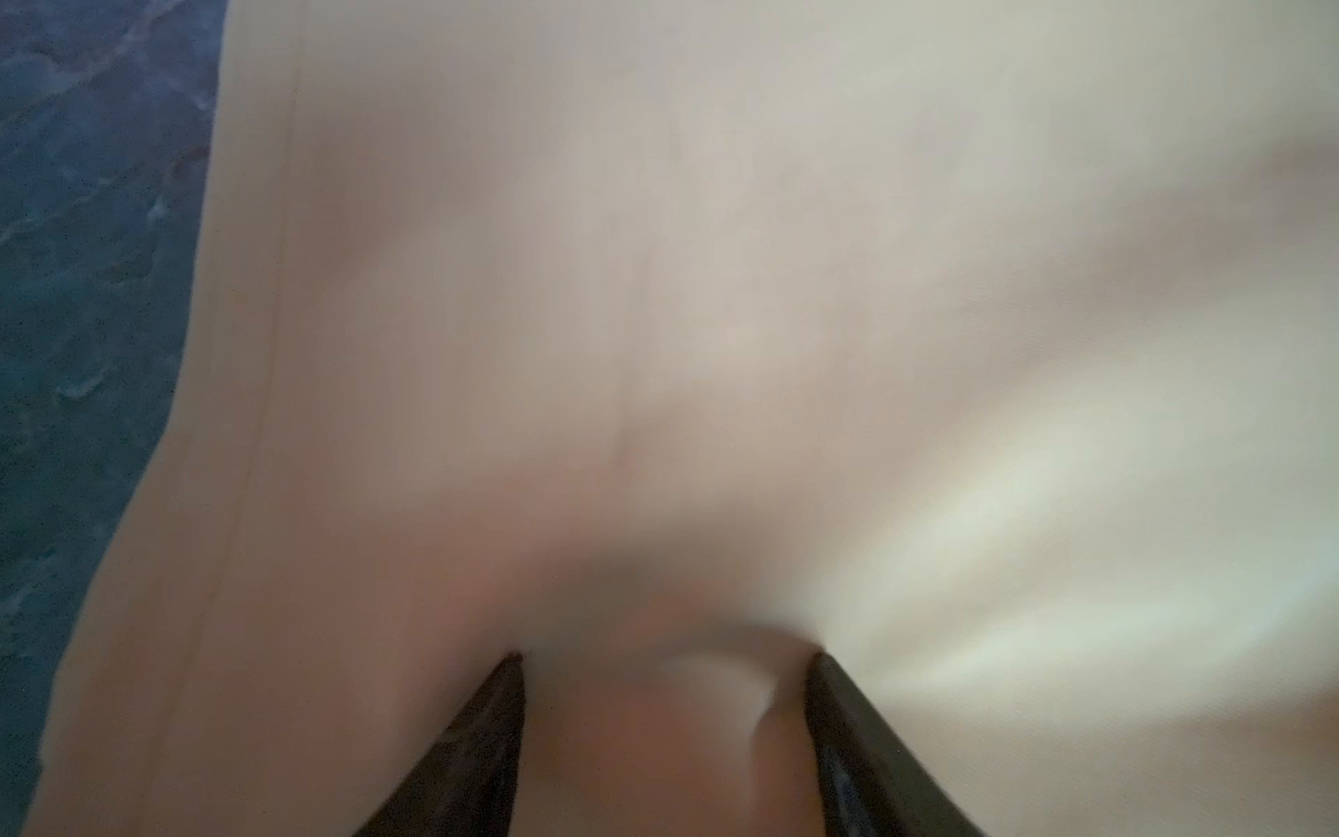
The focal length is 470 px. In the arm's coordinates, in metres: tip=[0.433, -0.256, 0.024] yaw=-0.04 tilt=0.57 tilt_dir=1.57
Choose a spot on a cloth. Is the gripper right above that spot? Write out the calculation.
Cloth: at (727, 335)
Going straight down, the gripper lands at: (666, 657)
Error right in the picture ≈ 0.014 m
Error up in the picture ≈ 0.069 m
Picture right, in the arm's axes = (cos(yaw), sin(yaw)) = (cos(-0.04), sin(-0.04)) = (0.999, -0.040)
Picture up, in the arm's axes = (-sin(yaw), cos(yaw)) = (0.040, 0.999)
Move = error right × picture right + error up × picture up = 0.014 × (0.999, -0.040) + 0.069 × (0.040, 0.999) = (0.017, 0.068) m
Target = tip + move = (0.433, -0.256) + (0.017, 0.068) = (0.450, -0.188) m
Distance to move = √(0.017² + 0.068²) = 0.070 m
Lined up (within 0.02 m)? 0.070 ≥ 0.02, so no
